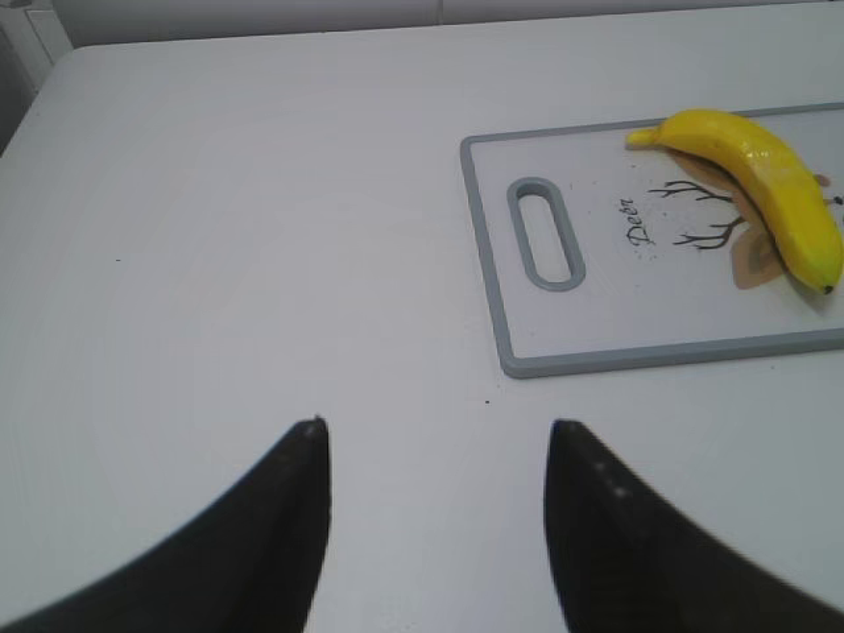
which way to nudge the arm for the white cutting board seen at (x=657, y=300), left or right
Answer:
right
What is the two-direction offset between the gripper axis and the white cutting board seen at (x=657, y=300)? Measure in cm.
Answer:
right 14.5 cm and down 7.5 cm
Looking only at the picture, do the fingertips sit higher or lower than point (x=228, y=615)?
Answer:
higher
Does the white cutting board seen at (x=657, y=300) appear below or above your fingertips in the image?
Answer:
above
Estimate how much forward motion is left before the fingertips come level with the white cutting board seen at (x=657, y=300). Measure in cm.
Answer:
approximately 29.0 cm
